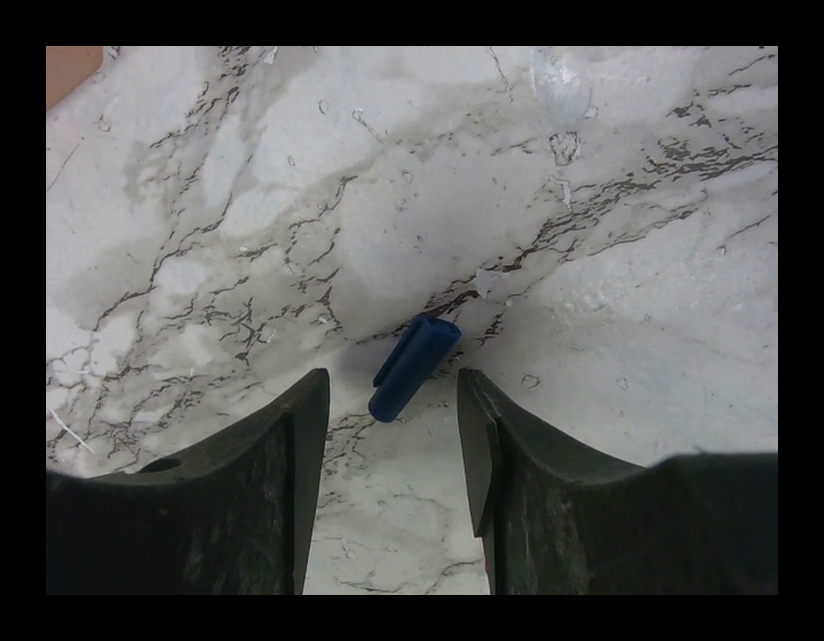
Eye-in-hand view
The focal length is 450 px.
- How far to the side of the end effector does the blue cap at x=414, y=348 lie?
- Should be 7 mm right.
